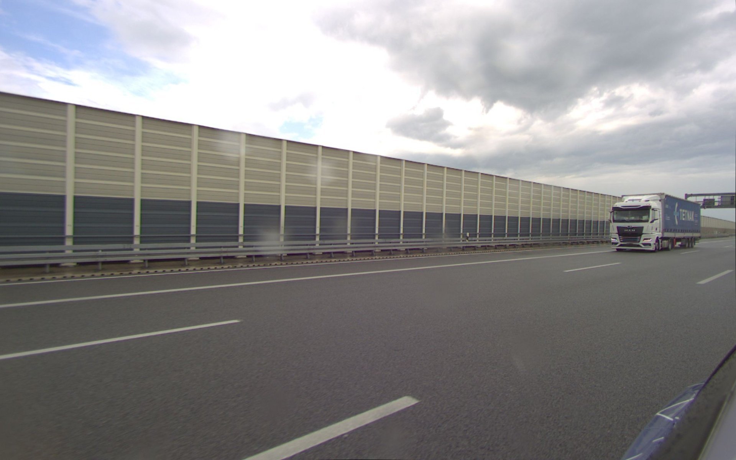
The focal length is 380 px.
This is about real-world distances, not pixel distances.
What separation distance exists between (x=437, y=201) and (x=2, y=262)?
829 inches

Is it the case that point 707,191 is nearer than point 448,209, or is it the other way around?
point 448,209

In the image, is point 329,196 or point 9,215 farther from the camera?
point 329,196

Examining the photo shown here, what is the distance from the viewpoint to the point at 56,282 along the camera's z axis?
10.5m

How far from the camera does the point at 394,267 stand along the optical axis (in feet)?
46.9

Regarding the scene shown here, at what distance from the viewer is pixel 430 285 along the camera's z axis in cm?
998

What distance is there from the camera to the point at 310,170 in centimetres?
1905

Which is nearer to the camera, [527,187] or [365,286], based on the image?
[365,286]

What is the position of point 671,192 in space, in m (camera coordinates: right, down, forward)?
(22.47, -2.31, 27.72)

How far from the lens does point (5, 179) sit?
12049mm

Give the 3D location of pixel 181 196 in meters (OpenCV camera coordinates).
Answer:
(-7.30, -1.14, 15.33)

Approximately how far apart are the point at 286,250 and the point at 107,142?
300 inches

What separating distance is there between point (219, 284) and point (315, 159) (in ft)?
34.3

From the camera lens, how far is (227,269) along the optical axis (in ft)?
44.6

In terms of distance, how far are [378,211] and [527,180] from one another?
681 inches

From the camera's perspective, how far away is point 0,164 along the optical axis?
11974 mm

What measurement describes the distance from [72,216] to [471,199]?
22997 millimetres

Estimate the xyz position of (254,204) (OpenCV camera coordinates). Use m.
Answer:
(-4.94, -0.93, 17.27)

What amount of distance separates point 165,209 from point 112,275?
378 centimetres

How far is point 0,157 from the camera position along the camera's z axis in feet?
39.3

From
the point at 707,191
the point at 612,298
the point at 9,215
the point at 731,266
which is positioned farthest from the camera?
the point at 707,191

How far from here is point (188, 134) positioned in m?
15.4

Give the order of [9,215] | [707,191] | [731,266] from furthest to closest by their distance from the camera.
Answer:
[707,191], [731,266], [9,215]
